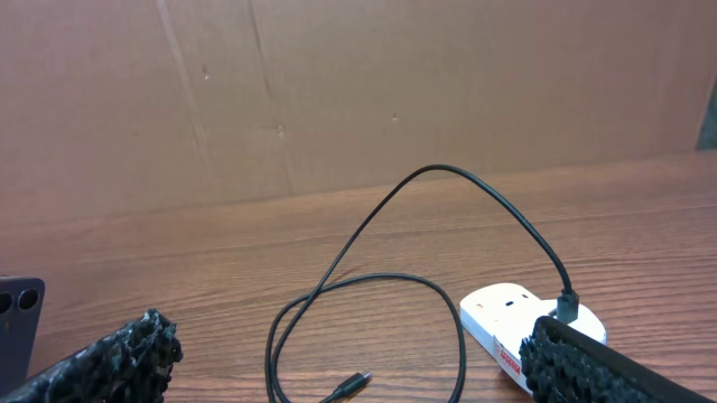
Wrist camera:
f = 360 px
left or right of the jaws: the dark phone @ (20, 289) left
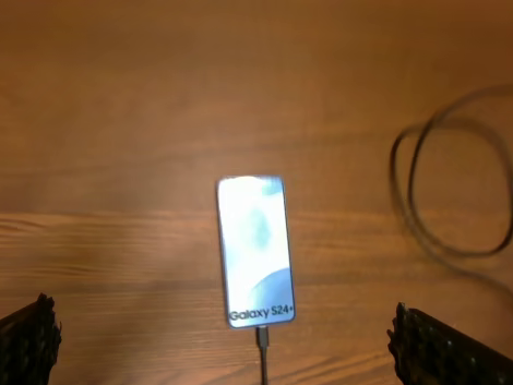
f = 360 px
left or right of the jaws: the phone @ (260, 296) right
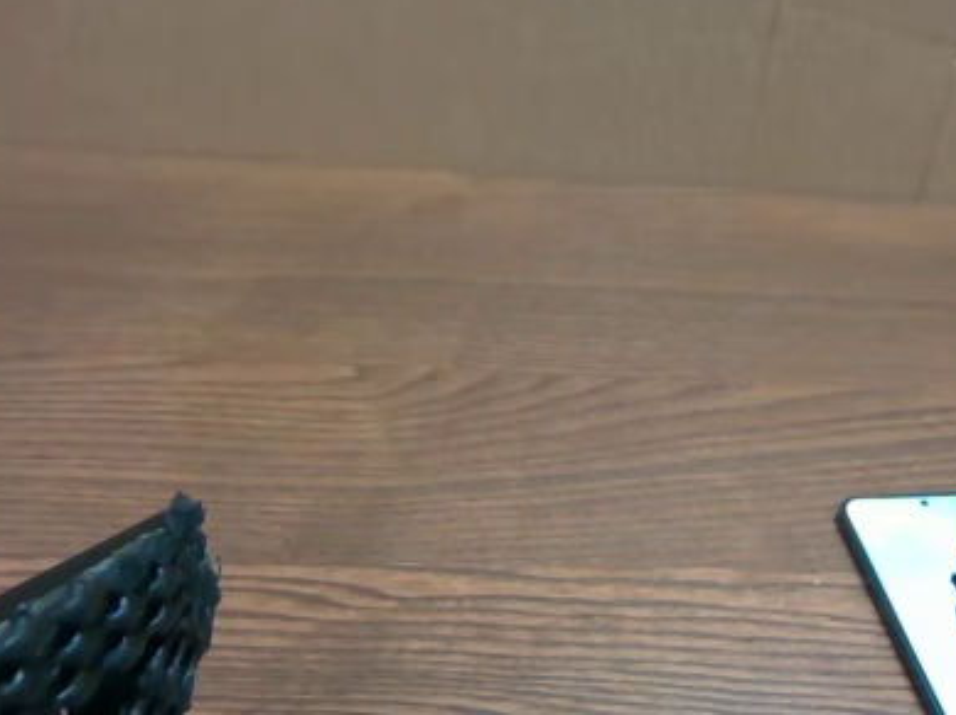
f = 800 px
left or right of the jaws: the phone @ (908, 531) right
